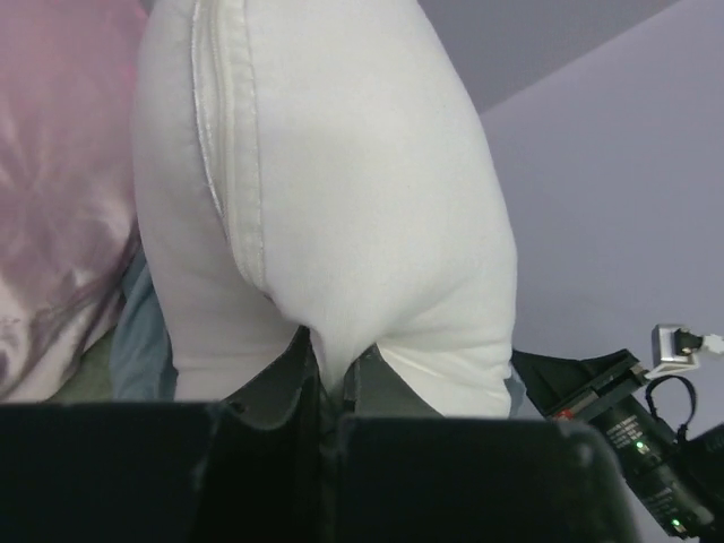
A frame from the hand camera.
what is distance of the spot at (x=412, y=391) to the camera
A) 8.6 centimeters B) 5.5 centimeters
A
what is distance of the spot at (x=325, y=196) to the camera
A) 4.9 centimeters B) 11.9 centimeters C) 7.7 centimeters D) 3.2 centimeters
B
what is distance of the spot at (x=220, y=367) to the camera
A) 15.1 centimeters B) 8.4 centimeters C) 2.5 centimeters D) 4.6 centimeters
A
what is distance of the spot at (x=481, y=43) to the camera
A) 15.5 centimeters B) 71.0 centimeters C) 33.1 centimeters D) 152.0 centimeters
B
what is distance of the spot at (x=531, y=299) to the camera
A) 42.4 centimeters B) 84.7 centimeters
B
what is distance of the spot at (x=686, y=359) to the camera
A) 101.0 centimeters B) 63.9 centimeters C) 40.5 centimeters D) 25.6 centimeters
C
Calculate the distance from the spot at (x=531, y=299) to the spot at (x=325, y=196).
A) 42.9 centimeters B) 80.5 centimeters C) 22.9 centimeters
B
